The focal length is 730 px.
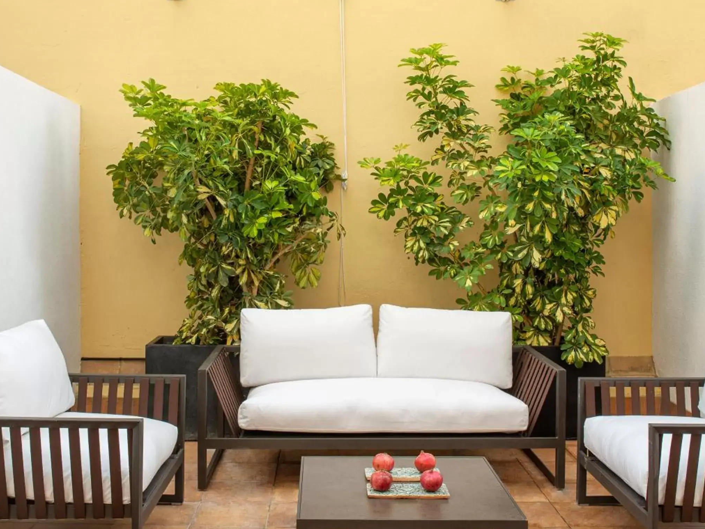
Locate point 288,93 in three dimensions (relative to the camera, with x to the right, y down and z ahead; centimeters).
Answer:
(-40, -107, 449)

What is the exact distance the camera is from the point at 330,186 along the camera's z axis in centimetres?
507

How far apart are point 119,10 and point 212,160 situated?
1.65 metres

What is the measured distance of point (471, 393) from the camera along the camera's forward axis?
3886 mm

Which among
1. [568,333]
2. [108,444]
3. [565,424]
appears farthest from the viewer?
[568,333]

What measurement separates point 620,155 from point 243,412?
270 cm

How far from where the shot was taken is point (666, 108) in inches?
192

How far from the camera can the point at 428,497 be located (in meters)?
2.94

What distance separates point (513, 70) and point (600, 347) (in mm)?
1895

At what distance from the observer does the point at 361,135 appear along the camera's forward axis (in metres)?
5.11

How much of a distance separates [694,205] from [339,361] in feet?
7.87

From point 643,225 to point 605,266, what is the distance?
40cm

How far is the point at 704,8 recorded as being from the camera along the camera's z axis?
16.7 ft

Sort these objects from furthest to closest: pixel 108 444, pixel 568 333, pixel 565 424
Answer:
pixel 568 333, pixel 565 424, pixel 108 444

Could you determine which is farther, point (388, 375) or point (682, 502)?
point (388, 375)

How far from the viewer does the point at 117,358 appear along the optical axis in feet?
17.0

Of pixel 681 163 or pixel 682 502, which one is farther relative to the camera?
pixel 681 163

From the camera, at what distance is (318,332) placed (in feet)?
13.9

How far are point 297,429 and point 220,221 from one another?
1367mm

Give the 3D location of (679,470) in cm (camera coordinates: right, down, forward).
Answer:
(126, 80, 290)

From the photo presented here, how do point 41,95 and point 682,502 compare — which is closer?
point 682,502

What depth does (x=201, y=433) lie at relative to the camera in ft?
12.2

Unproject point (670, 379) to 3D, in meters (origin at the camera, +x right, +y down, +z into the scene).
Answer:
(1.57, 0.57, 3.67)
